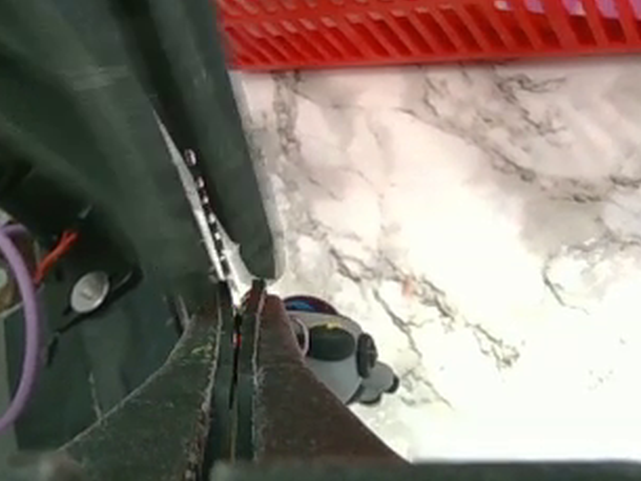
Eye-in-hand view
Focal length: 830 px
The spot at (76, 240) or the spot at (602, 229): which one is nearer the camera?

the spot at (602, 229)

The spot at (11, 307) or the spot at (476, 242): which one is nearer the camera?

the spot at (476, 242)

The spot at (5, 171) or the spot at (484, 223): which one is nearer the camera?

the spot at (484, 223)

